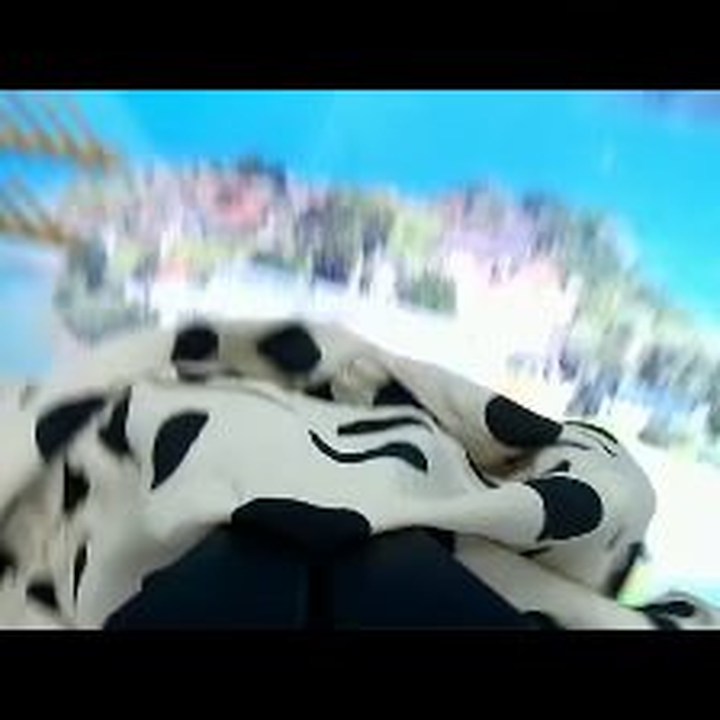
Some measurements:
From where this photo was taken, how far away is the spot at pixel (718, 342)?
~52.5 cm.
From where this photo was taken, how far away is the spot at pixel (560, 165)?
~61.5 cm.
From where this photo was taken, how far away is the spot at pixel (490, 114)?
~64.7 cm.
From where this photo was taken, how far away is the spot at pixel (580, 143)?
~61.7 cm.
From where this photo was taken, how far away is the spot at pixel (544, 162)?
~61.9 cm.
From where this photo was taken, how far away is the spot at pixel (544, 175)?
~61.5 cm.
